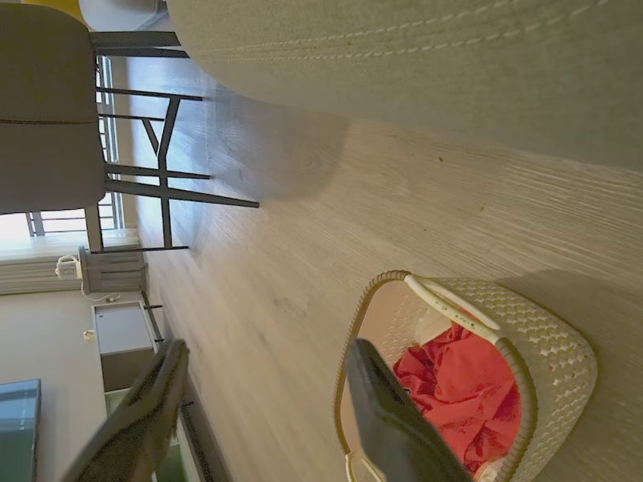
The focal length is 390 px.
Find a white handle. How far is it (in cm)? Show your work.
Position in the image: (478, 324)
Edges: (406, 276), (501, 337)
Span in the image = √((501 − 406)² + (337 − 276)²) = 113 px
Real span ≈ 10.8 cm
Distance = focal length × real span ÷ span in the image = 390 × 10.8 ÷ 113 = 37.3 cm
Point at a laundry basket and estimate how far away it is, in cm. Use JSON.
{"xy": [546, 352], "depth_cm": 33.5}
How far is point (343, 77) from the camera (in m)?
0.220
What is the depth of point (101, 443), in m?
0.074
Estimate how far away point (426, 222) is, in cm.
57.3
